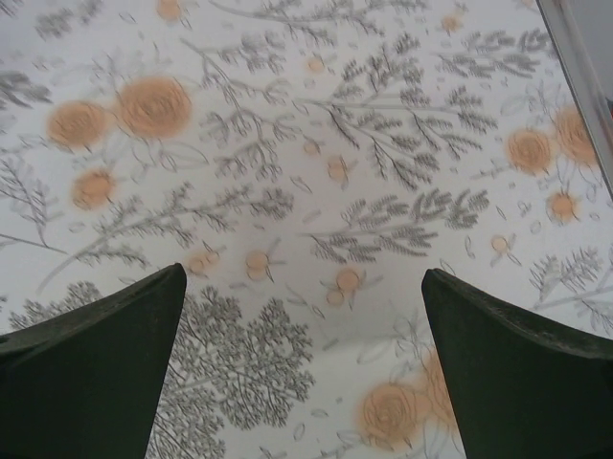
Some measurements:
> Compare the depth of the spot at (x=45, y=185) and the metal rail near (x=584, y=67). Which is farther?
metal rail near (x=584, y=67)
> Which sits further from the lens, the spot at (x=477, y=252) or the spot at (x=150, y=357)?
spot at (x=477, y=252)
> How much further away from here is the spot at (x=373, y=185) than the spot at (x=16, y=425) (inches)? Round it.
6
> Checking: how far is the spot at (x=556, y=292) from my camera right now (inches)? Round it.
8
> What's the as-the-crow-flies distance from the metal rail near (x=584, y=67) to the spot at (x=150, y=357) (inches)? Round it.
13
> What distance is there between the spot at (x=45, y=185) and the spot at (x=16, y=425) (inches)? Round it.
6
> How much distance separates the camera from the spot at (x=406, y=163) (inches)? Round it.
9
